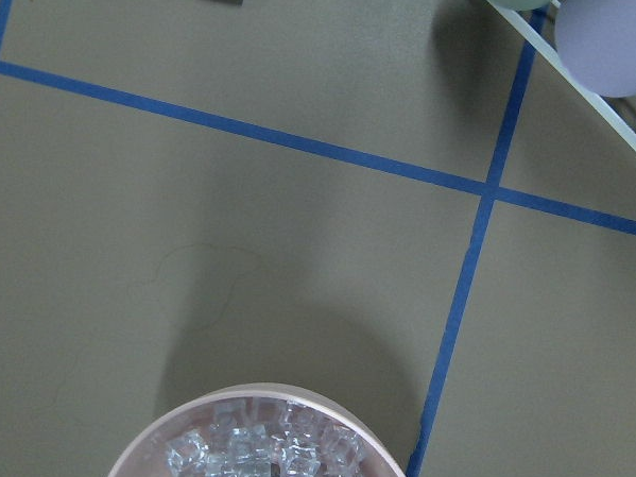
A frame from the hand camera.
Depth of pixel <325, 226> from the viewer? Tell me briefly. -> About 14.7in.
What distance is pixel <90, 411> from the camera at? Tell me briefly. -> Approximately 15.3in.
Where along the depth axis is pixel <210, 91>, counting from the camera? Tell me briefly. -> It's 14.7in away.
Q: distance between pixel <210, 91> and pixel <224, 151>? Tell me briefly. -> 1.8in or so.
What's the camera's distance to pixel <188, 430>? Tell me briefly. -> Close to 13.6in.
